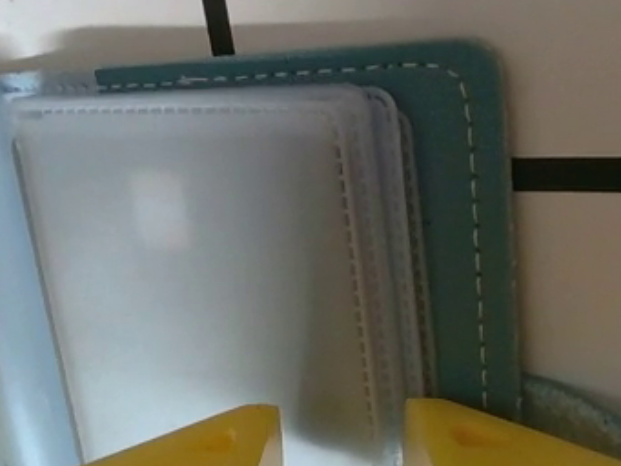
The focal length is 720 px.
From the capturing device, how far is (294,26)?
9.0cm

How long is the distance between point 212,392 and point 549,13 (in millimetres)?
69

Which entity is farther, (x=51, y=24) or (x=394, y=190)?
(x=51, y=24)

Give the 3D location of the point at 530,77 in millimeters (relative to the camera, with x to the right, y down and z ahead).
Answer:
(24, -17, 77)

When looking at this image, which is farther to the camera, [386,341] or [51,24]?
[51,24]

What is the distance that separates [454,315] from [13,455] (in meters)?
0.10

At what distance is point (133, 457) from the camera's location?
77mm

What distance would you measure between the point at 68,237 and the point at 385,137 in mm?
56

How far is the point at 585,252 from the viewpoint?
0.264 ft

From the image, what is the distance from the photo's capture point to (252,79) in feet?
0.31

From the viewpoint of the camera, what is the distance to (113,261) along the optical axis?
0.352 ft

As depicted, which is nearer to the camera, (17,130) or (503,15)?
(503,15)

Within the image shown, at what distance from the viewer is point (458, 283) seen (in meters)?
0.09

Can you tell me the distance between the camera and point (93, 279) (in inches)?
4.39

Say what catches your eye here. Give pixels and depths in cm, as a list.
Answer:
- card holder (465, 202): 8.1 cm

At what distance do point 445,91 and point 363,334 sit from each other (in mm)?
31

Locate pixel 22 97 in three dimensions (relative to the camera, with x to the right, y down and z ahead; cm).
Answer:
(-4.5, -2.1, 11.2)

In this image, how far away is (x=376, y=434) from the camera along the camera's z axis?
0.09 metres
